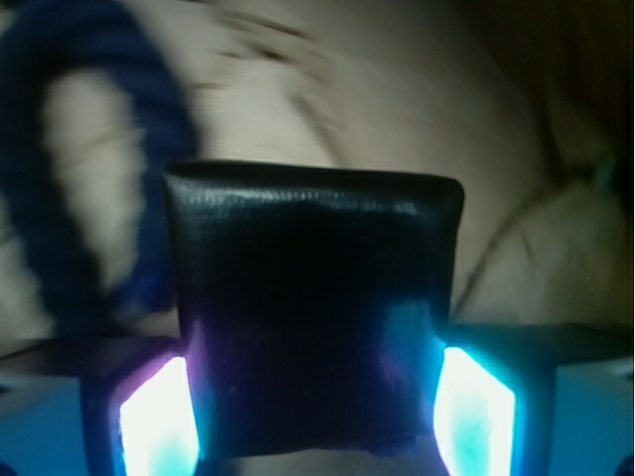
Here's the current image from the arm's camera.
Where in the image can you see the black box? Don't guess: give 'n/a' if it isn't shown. [313, 298]
